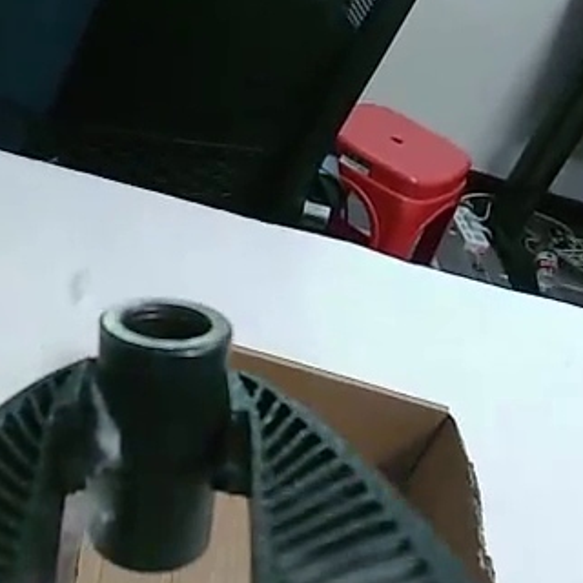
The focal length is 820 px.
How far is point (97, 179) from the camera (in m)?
0.526
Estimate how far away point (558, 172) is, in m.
1.768
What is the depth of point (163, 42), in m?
0.629
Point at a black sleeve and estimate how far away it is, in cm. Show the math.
Position in the image: (159, 443)
Opposite edges: (95, 431), (233, 440)
Size in the image = sqrt((233 - 95)**2 + (440 - 431)**2) = 138 px
True size ~ 2.0 cm
Depth = focal length * true size / size in the image = 820 * 2.0 / 138 = 11.9 cm
